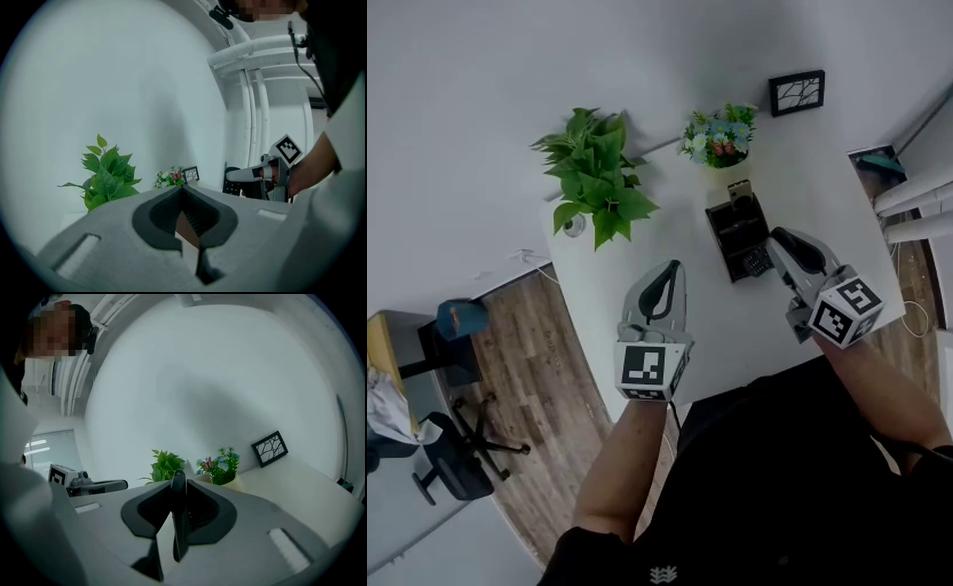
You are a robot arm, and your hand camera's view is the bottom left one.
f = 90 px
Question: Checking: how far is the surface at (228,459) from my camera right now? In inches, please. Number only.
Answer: 11.2

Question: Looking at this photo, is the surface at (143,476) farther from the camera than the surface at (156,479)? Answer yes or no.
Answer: Yes

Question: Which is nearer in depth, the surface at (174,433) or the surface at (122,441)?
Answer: surface at (174,433)

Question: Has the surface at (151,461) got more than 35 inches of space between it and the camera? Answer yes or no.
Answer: No

